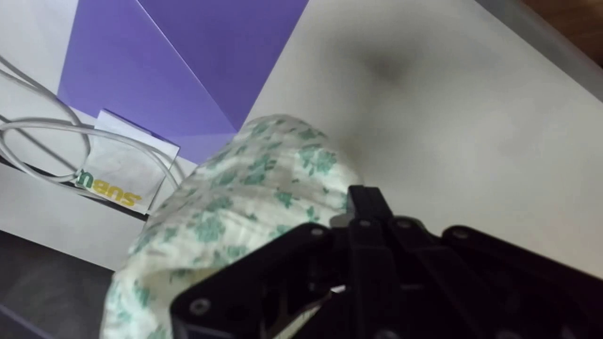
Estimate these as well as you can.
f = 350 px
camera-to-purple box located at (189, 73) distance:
498 mm
